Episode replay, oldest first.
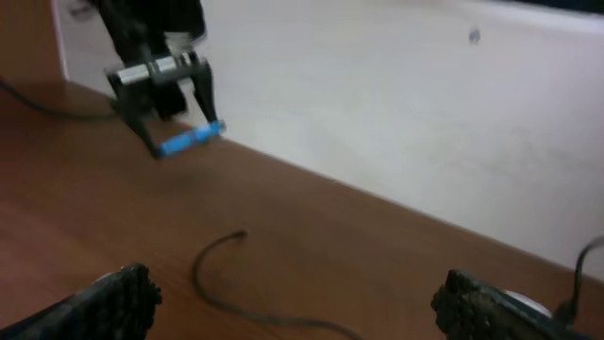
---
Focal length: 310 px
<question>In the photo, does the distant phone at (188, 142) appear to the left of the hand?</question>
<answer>yes</answer>
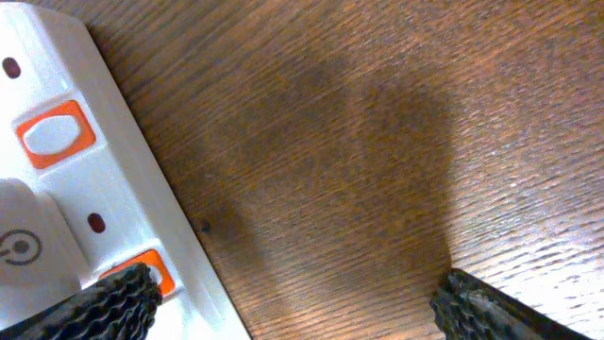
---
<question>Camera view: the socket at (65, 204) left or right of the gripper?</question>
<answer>left</answer>
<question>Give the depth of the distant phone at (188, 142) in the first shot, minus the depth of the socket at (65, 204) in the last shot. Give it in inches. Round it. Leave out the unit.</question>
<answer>9</answer>
